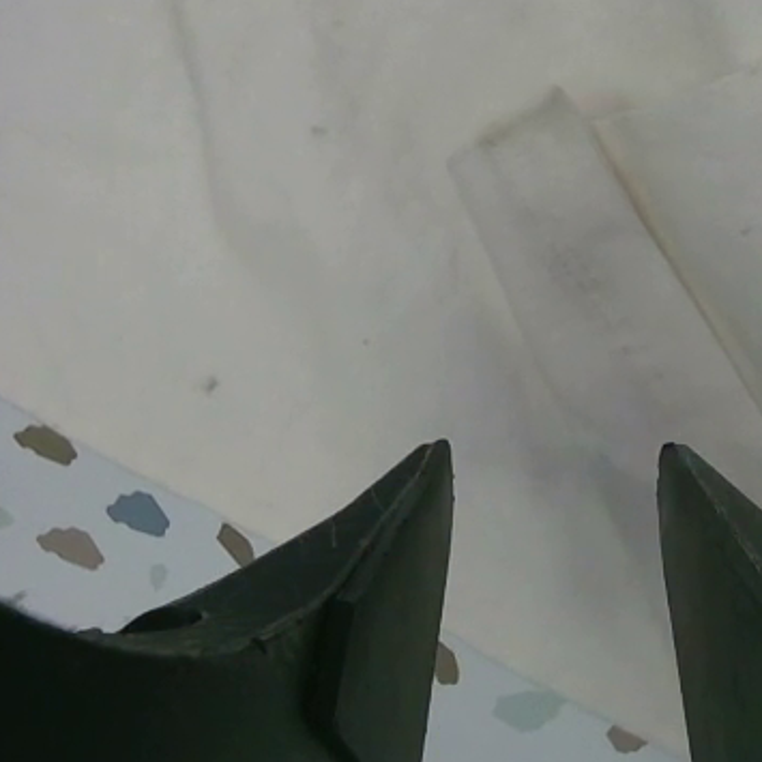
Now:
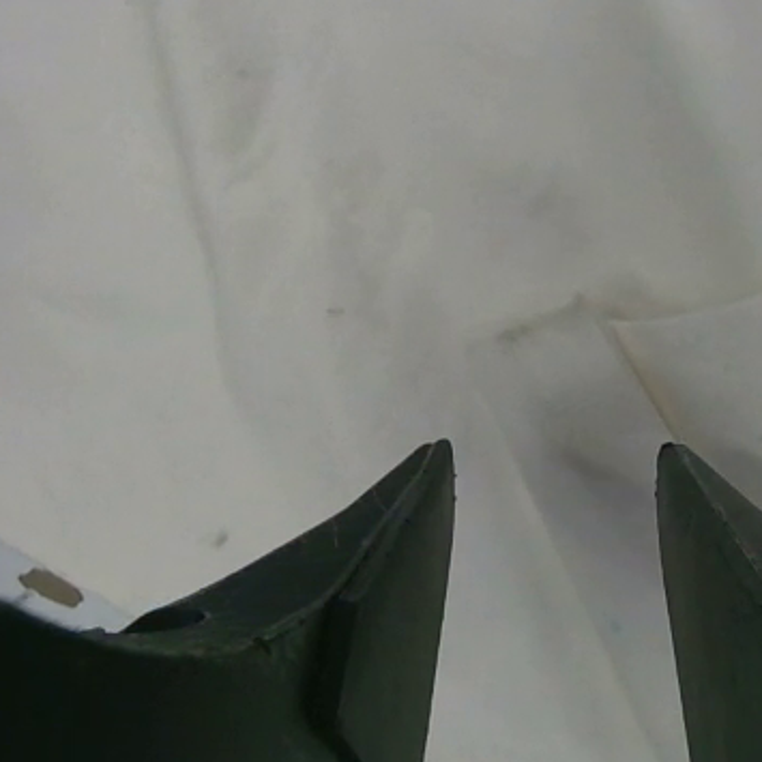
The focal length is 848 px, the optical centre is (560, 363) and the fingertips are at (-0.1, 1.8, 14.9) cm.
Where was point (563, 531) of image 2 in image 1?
[549, 354]
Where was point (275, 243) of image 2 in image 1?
[260, 62]
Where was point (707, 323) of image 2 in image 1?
[686, 108]
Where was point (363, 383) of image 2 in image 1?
[348, 208]
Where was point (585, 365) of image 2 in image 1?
[566, 166]
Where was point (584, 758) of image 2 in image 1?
[575, 605]
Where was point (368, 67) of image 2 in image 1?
out of view
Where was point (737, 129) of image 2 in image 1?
out of view
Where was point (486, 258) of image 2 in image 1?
[466, 65]
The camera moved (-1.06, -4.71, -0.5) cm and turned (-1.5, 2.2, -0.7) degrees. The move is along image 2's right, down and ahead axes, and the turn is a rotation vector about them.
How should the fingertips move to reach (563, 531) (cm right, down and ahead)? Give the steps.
Same point in image 1: (549, 354)
Lens distortion: small
With the camera's turn undone = (549, 354) rotated by (1.5, -2.2, 0.7) degrees = (517, 331)
Disparity in y = 331 - 531 = -200 px
Pixels from centre = 331 - 363 = -32 px
Depth = (focal length · move down - pixels from centre · move ahead) / disparity = (848 · (-4.71) - (-32) · (-0.5)) / (-200) = (-3994.08 - 16) / (-200) = -4010.08 / (-200) = 20.1 cm
Right of the camera = (x - centre x) · depth / focal length = (563 - 560) · 20.1 / 848 = 0.1 cm
Down from the camera = (y - centre y) · depth / focal length = (531 - 363) · 20.1 / 848 = 4.0 cm
Offset = (right, down, depth) - fingertips = (0.1, 4.0, 20.1) - (-0.1, 1.8, 14.9) = (0.2, 2.2, 5.2) cm
Between the fingers? no
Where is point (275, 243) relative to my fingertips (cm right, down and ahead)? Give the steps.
Same point in image 1: (260, 62)
Lens distortion: small
With the camera's turn undone = (260, 62) rotated by (1.5, -2.2, 0.7) degrees = (224, 28)
Disparity in y = 28 - 243 = -215 px
Pixels from centre = 28 - 363 = -335 px
Depth = (focal length · move down - pixels from centre · move ahead) / disparity = (848 · (-4.71) - (-335) · (-0.5)) / (-215) = (-3994.08 - 167.5) / (-215) = -4161.58 / (-215) = 19.4 cm
Right of the camera = (x - centre x) · depth / focal length = (275 - 560) · 19.4 / 848 = -6.5 cm
Down from the camera = (y - centre y) · depth / focal length = (243 - 363) · 19.4 / 848 = -2.7 cm
Offset = (right, down, depth) - fingertips = (-6.5, -2.7, 19.4) - (-0.1, 1.8, 14.9) = (-6.4, -4.5, 4.5) cm
Between the fingers? no
